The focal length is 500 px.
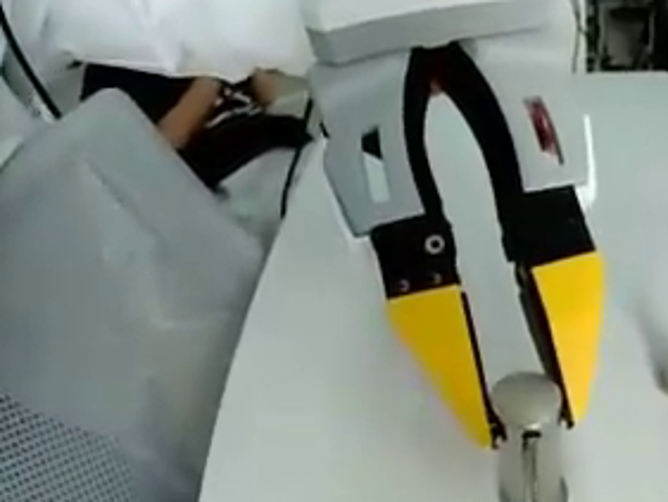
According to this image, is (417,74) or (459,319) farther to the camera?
(417,74)

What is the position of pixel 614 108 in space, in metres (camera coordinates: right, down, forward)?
(0.250, -0.147, 0.412)

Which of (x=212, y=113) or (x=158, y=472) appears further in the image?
(x=212, y=113)

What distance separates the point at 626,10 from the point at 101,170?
108.66 inches

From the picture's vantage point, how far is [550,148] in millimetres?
139

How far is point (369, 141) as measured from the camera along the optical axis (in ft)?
0.504

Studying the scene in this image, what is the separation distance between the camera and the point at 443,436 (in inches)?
7.69

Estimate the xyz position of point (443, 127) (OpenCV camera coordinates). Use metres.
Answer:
(0.095, -0.117, 0.455)

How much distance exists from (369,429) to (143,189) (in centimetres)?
20.9

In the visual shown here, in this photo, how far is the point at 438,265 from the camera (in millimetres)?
135

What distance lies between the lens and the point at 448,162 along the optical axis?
39.2 centimetres

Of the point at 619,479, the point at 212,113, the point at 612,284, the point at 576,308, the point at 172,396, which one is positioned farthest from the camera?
the point at 212,113

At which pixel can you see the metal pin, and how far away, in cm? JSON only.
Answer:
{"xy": [528, 438], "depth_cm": 11.8}

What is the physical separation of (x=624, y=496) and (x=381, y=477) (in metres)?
0.097

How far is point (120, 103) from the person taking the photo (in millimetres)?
308

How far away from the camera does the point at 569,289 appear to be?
4.95 inches

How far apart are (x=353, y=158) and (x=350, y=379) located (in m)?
0.124

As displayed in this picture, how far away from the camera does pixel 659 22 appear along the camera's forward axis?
27.07 inches
